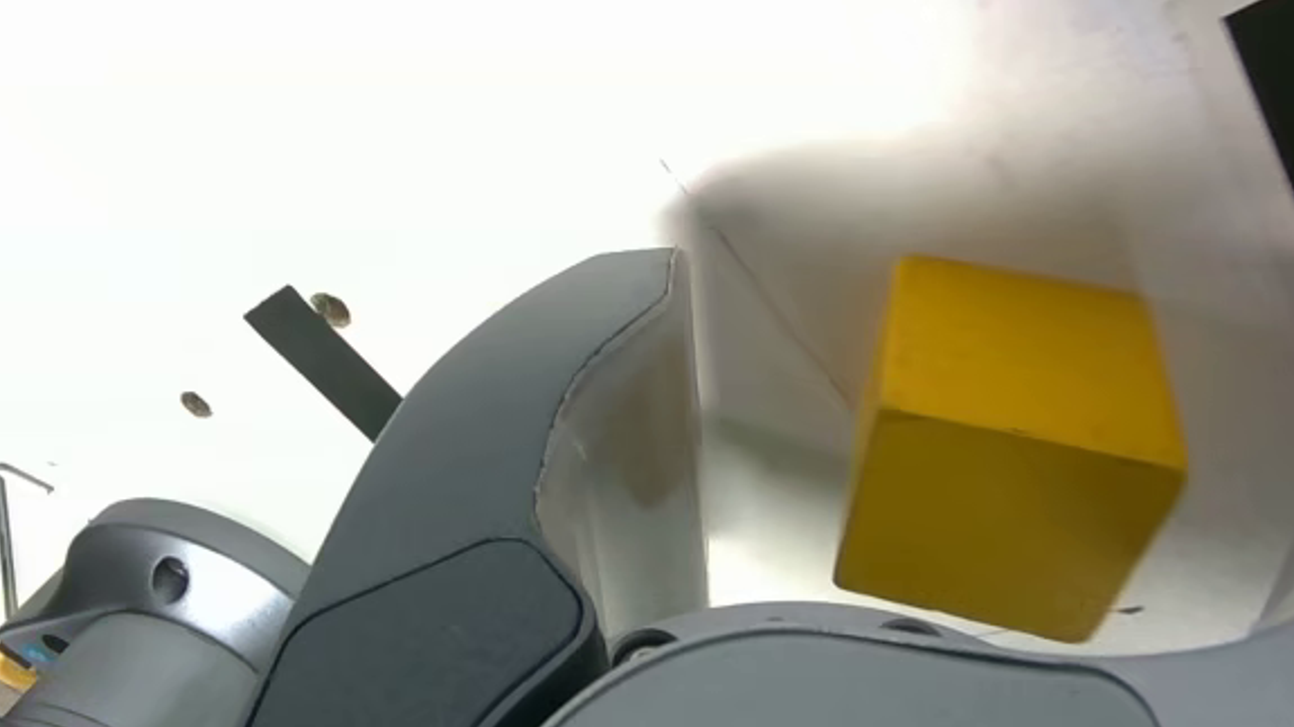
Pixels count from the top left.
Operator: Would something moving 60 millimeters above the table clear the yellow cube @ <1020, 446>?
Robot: Yes.
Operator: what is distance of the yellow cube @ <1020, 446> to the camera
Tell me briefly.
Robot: The yellow cube @ <1020, 446> lies at roughly 115 millimeters from the camera.
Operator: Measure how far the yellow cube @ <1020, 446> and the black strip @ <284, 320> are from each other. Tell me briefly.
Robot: Measured point to point, the yellow cube @ <1020, 446> and the black strip @ <284, 320> are 158 millimeters apart.
